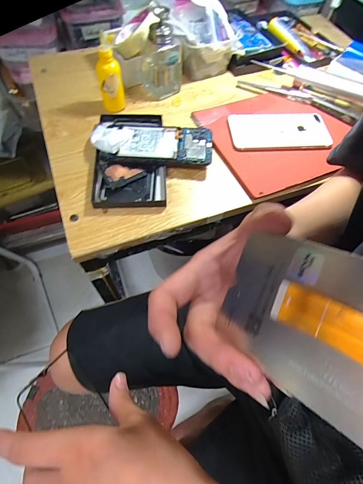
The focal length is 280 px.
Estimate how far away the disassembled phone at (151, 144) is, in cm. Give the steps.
Edges: (90, 141), (212, 147)
True span across the line of sight ≈ 17.6 cm
Span in the image = √((212 − 90)² + (147 − 141)²) = 122 px
Depth = focal length × true span / span in the image = 280 × 17.6 / 122 = 40.4 cm
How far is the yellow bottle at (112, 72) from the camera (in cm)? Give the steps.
Edges: (101, 32), (116, 112)
True span across the line of sight ≈ 12.4 cm
Span in the image = √((116 − 101)² + (112 − 32)²) = 81 px
Depth = focal length × true span / span in the image = 280 × 12.4 / 81 = 42.9 cm
